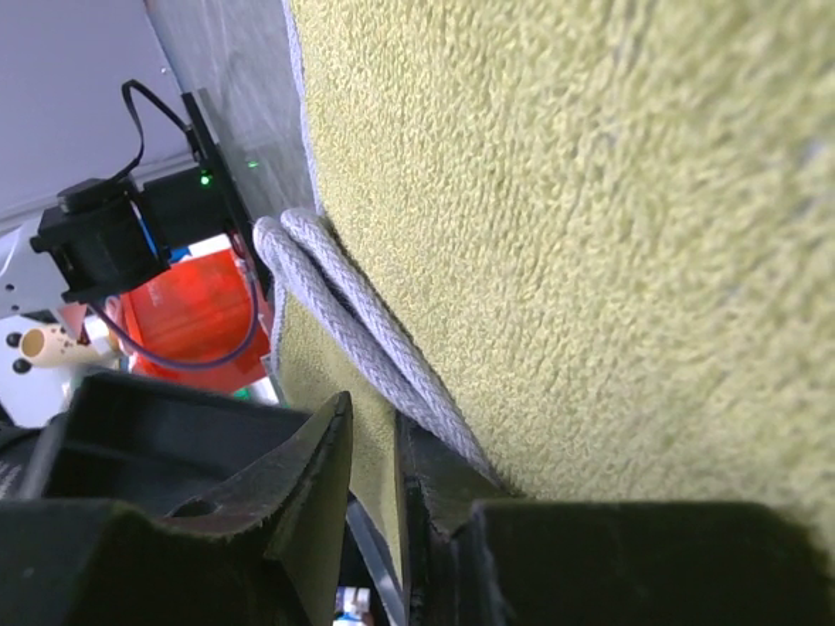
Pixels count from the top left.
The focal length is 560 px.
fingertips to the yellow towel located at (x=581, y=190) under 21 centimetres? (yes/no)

yes

